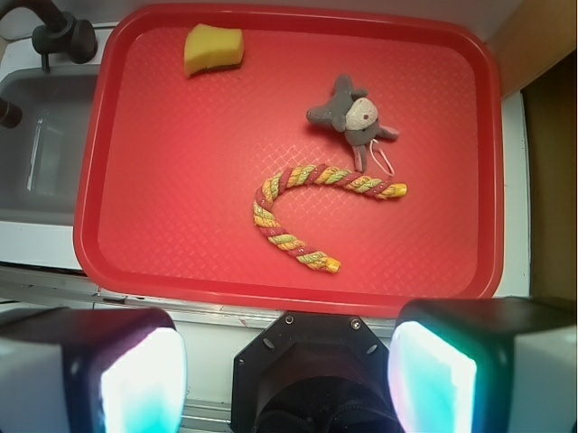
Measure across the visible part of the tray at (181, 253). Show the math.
Real span ~ 42.2 cm
Edge pixels: (87, 143), (501, 175)
Apparent span = sqrt((501 - 87)**2 + (175 - 143)**2) = 415 px
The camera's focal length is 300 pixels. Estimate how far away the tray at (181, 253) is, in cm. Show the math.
Depth = focal length * real span / apparent span = 300 * 42.2 / 415 = 30.5 cm
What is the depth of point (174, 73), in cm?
31.6
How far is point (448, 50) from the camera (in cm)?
30.2
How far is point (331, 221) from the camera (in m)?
0.292
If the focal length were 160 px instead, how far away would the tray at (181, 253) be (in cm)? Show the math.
Depth = focal length * real span / apparent span = 160 * 42.2 / 415 = 16.3 cm
